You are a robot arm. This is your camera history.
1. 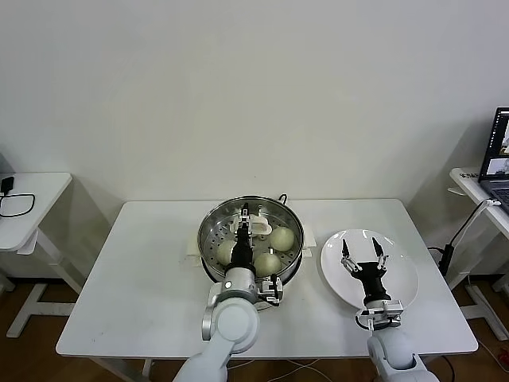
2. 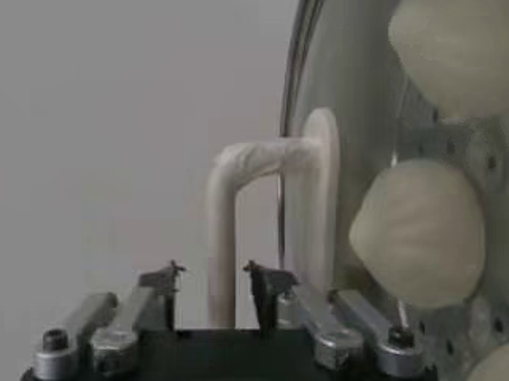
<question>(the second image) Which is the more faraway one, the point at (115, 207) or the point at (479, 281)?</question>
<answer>point at (115, 207)</answer>
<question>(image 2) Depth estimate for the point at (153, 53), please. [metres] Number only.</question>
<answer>0.487</answer>
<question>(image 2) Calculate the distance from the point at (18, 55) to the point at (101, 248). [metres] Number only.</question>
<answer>0.201</answer>
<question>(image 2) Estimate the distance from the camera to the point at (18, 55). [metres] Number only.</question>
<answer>0.460</answer>
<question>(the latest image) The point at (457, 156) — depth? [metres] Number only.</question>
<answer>0.263</answer>
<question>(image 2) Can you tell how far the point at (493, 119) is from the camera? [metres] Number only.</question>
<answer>0.245</answer>
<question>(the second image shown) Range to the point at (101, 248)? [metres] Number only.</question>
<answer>0.508</answer>
